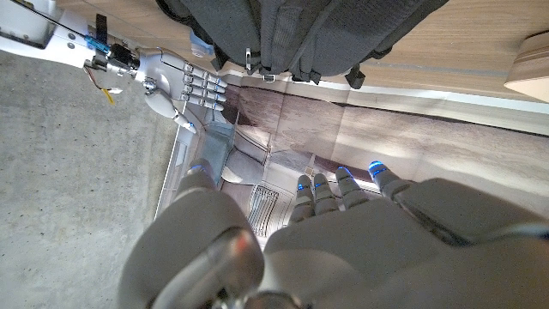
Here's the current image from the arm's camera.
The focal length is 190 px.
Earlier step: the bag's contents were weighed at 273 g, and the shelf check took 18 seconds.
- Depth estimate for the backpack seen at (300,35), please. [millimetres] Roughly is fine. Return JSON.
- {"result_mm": 218}
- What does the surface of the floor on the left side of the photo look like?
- It is a mottled grey surface that looks like concrete.
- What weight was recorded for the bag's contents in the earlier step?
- The recorded weight was 273 g.
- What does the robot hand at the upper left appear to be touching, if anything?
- It appears to be resting on the edge of the clear, shiny container or covering below the black bag.
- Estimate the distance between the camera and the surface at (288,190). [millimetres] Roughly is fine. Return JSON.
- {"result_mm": 740}
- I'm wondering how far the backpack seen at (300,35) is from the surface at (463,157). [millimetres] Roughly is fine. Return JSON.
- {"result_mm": 513}
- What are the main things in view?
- Two robot hands, a black bag, a clear shiny container or covering, a wooden surface and a grey floor
